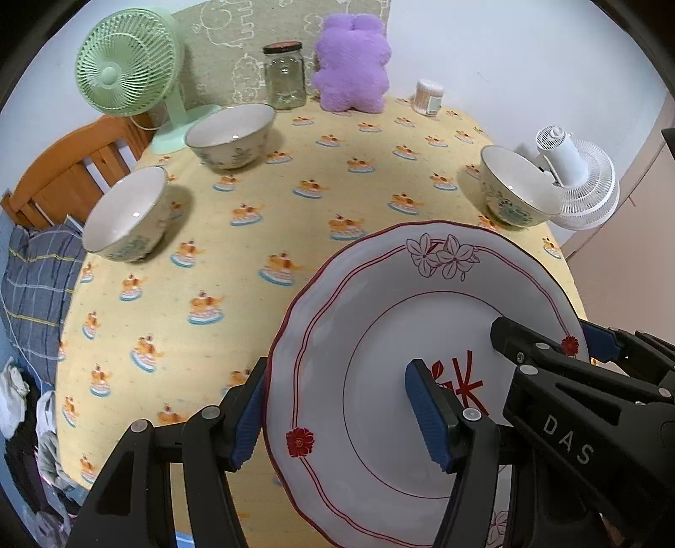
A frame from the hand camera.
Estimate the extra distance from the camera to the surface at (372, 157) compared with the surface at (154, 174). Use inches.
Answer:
4.2 inches
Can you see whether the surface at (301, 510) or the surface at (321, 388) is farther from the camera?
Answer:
the surface at (321, 388)
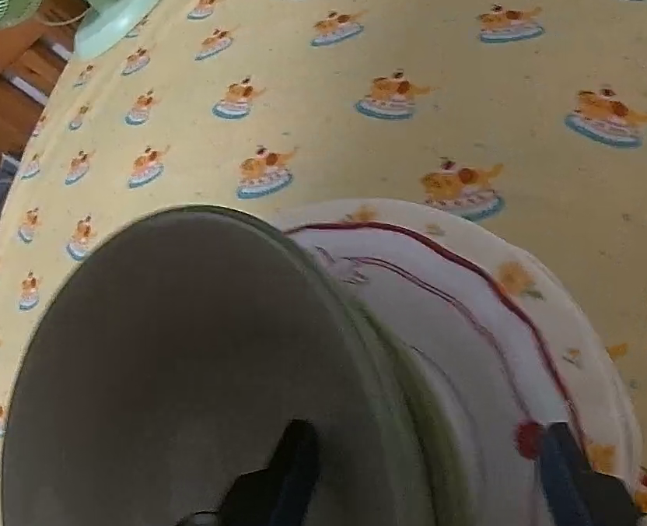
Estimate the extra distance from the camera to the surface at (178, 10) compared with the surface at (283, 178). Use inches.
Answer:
6.3 inches
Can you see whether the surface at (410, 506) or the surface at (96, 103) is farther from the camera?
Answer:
the surface at (96, 103)
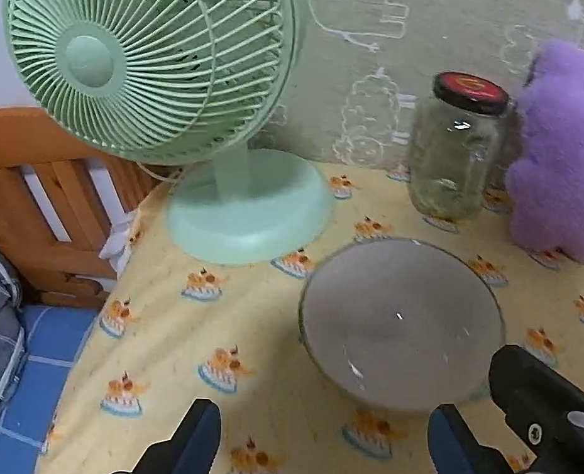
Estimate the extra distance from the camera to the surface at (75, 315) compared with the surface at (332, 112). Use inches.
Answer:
9.7 inches
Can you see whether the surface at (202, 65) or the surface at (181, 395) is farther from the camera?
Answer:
the surface at (181, 395)
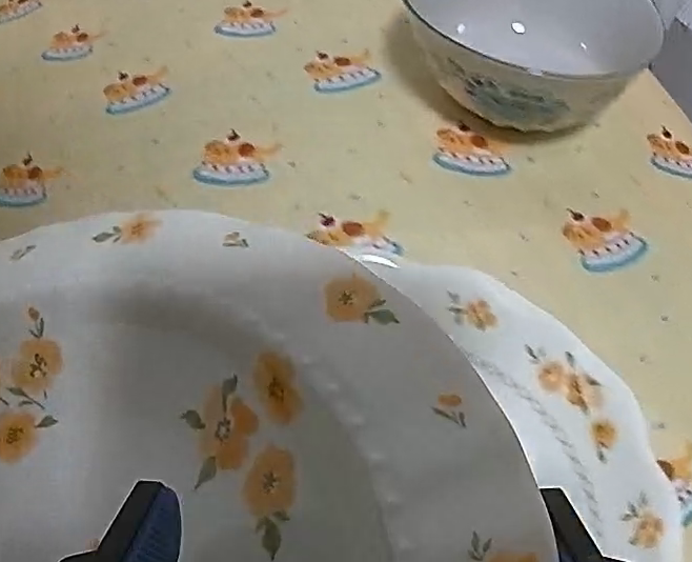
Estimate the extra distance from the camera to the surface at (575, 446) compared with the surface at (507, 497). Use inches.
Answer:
4.0 inches
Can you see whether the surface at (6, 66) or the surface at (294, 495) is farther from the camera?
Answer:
the surface at (6, 66)
